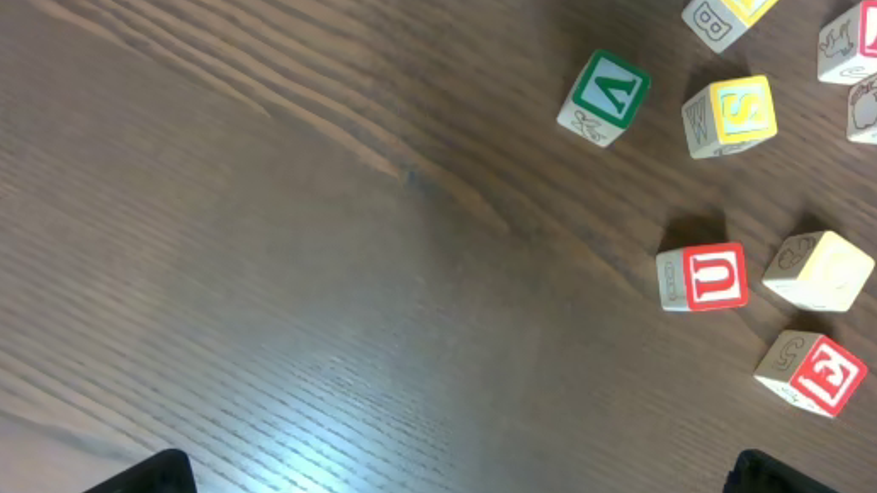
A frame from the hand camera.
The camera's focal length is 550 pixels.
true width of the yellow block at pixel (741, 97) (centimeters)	2.9
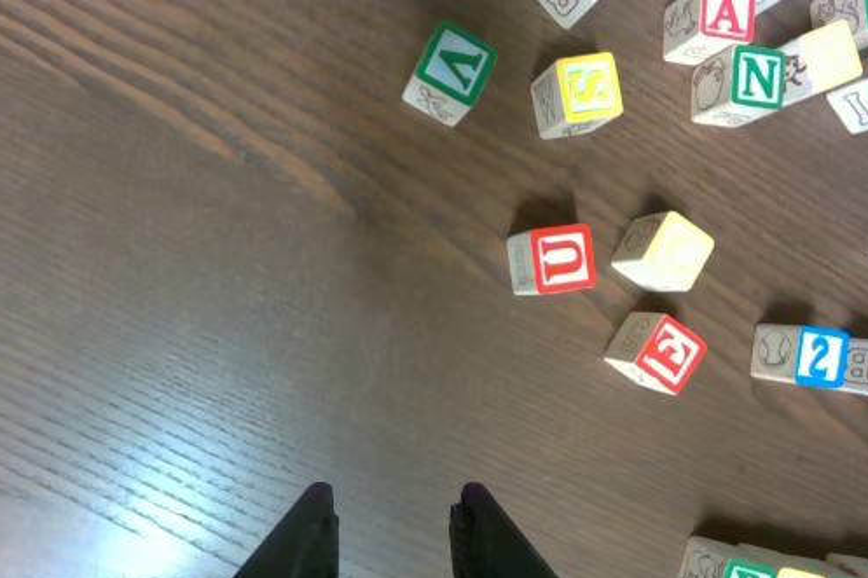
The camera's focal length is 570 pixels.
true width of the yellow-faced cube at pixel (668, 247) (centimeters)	3.8
